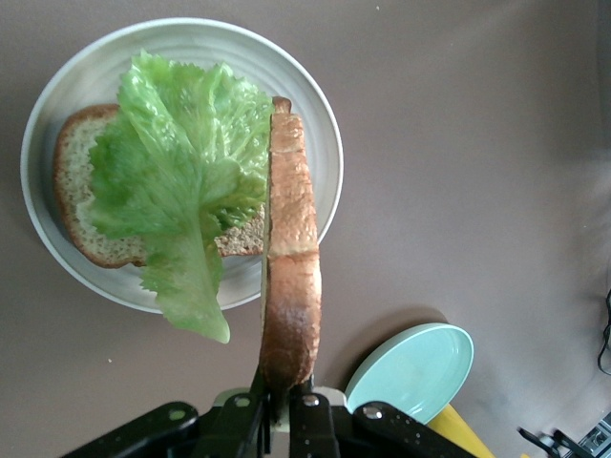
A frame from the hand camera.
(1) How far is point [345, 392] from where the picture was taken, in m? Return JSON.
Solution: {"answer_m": 0.450}
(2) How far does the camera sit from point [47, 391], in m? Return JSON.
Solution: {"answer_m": 0.285}
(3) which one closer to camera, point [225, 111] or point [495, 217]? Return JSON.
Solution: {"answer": "point [225, 111]"}
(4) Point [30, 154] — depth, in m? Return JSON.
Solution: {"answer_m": 0.194}
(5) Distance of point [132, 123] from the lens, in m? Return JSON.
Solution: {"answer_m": 0.187}
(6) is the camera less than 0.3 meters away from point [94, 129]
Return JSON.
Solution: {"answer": true}
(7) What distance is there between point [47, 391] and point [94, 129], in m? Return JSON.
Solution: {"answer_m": 0.216}
